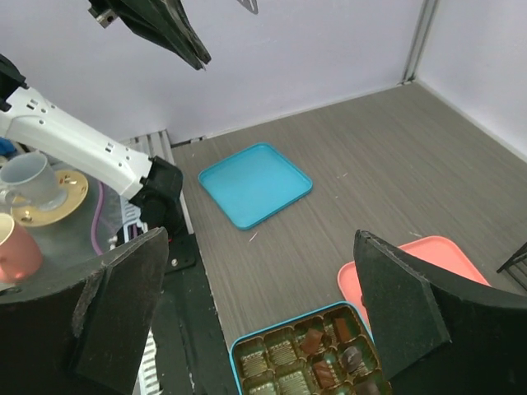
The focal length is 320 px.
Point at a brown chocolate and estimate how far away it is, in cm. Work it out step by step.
Pixel: (310, 345)
Endpoints: (306, 353), (317, 330)
Size in pixels = √((317 - 306)² + (353 - 330)²) = 25 px
Actual size ≈ 3.5 cm
Depth = focal length × actual size / size in pixels = 320 × 3.5 / 25 = 44.8 cm
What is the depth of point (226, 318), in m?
0.497
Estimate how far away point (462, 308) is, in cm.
7.1
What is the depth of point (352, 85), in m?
0.917
